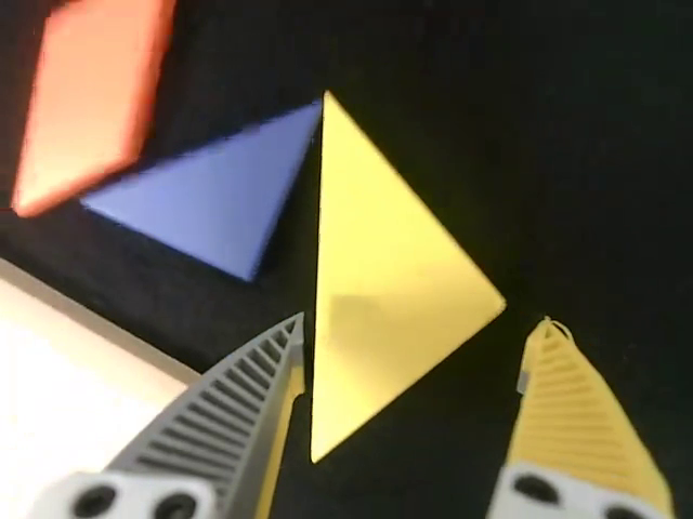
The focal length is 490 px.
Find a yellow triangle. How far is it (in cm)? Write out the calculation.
Pixel: (391, 304)
Endpoints: (317, 277), (490, 283)
Size in the image = √((490 − 317)² + (283 − 277)²) = 173 px
Real size ≈ 4.6 cm
Depth = focal length × real size ÷ size in the image = 490 × 4.6 ÷ 173 = 13.0 cm
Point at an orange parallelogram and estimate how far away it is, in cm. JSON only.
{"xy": [91, 103], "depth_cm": 12.6}
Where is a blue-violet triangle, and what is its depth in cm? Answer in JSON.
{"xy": [217, 195], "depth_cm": 13.0}
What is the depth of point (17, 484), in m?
0.15
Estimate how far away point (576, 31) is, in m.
0.12
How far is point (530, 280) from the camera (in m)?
0.14
